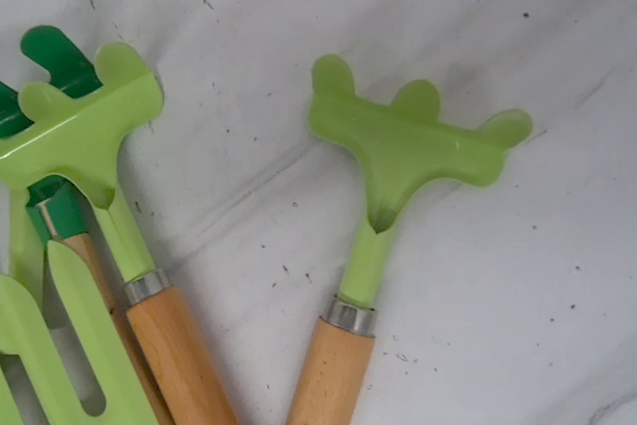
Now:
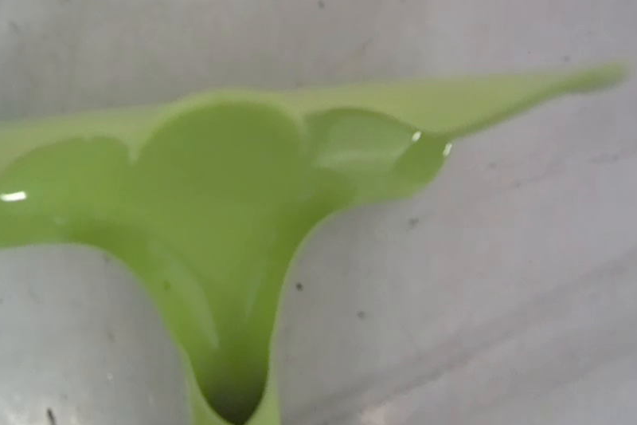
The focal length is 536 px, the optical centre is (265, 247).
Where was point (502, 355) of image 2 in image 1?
[323, 150]
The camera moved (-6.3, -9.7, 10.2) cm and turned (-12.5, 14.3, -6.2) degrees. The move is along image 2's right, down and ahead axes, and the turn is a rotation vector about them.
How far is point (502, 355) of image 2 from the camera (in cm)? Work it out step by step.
Same point in image 1: (323, 150)
Lens distortion: small, but non-square pixels can throw off triangulation
Depth ≈ 9.3 cm
